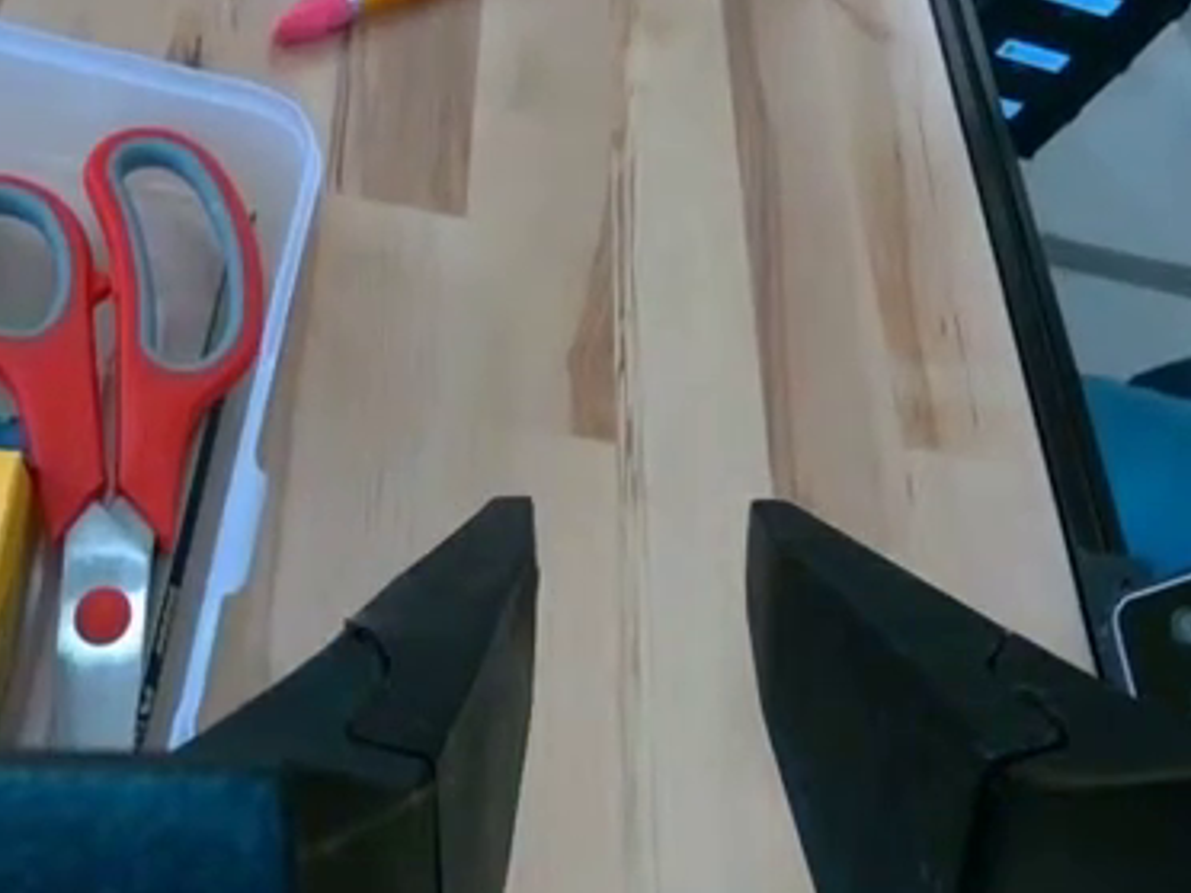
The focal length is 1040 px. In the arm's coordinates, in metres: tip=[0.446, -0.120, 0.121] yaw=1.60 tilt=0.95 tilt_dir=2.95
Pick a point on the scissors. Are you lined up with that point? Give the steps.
Scissors: at (155, 443)
Spot straight below the gripper: (434, 787)
Error right in the image ~ -0.065 m
Error up in the image ~ 0.057 m
Image right, in the arm's axes = (cos(yaw), sin(yaw)) = (cos(1.60), sin(1.60)) = (-0.029, 1.000)
Image up, in the arm's axes = (-sin(yaw), cos(yaw)) = (-1.000, -0.029)
Move = error right * image right + error up * image up = -0.065 * (-0.029, 1.000) + 0.057 * (-1.000, -0.029) = (-0.055, -0.067) m
Target = tip + move = (0.446, -0.120) + (-0.055, -0.067) = (0.391, -0.187) m
Distance to move = sqrt((-0.055)**2 + (-0.067)**2) = 0.087 m
Lined up (within 0.02 m)? 0.087 >= 0.02, so no
